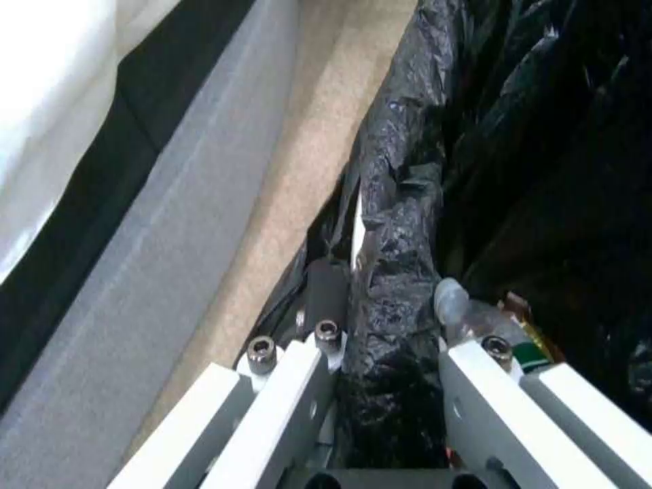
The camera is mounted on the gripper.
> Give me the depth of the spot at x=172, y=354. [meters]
about 0.483 meters
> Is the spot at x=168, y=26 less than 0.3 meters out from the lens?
no
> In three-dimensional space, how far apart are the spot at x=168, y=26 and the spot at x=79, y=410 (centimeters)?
about 34.7 centimeters
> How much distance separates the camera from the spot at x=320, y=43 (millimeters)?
about 804 millimeters
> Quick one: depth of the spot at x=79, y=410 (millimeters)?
about 365 millimeters
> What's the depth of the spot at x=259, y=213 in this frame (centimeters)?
about 60.4 centimeters
